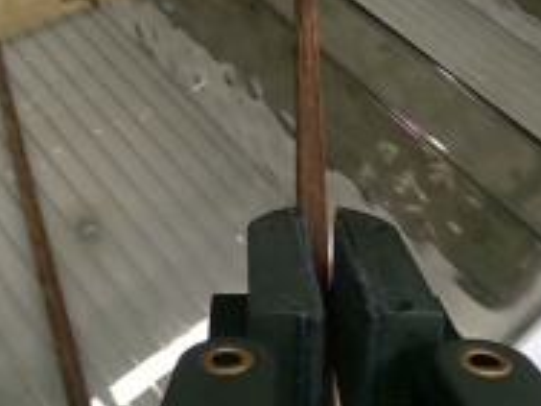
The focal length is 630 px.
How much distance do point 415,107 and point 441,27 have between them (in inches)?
5.71

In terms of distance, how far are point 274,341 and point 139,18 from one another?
9.37 inches

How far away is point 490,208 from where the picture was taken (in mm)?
178

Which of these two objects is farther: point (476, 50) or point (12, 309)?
point (476, 50)

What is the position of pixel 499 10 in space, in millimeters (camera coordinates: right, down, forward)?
(128, -108, 353)

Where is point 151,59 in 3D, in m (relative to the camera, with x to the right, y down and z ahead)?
(-0.056, -0.067, 0.294)

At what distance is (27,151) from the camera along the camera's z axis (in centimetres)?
25.3

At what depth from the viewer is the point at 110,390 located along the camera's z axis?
0.20m

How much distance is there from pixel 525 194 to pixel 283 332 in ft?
0.49

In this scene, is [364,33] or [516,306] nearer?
[516,306]

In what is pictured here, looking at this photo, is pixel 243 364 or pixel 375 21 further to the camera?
pixel 375 21

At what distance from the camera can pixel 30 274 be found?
0.22 meters

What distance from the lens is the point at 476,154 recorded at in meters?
0.21

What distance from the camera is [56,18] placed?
302 millimetres

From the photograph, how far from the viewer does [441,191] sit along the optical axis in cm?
18.9

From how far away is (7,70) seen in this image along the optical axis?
27.8 cm

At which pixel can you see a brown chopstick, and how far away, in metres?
[309, 93], 0.120 metres

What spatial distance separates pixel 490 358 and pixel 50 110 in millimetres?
236
